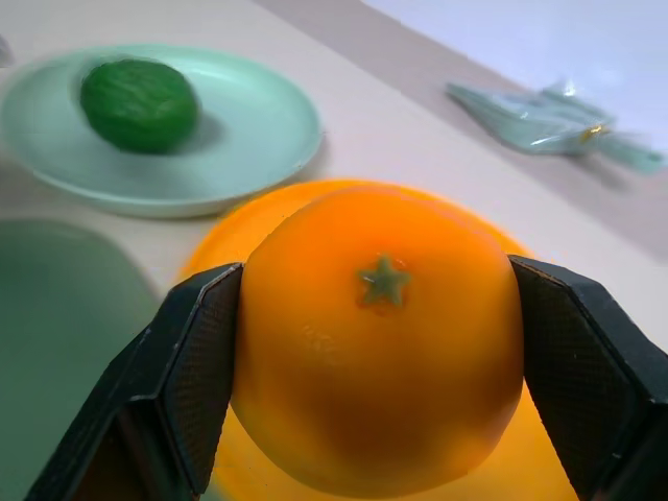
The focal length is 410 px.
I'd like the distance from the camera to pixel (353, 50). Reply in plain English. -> The camera sees pixel (353, 50) at a depth of 18.6 inches.
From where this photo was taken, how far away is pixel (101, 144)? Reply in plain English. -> Relative to the camera, pixel (101, 144) sits at a depth of 10.3 inches.
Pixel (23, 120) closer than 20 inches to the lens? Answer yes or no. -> Yes.
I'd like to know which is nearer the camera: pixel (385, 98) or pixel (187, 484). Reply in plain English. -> When pixel (385, 98) and pixel (187, 484) are compared by distance to the camera, the closer is pixel (187, 484).
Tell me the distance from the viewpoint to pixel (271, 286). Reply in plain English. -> The distance between the camera and pixel (271, 286) comes out to 3.3 inches.
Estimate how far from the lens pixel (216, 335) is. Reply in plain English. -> The distance between the lens and pixel (216, 335) is 3.0 inches.
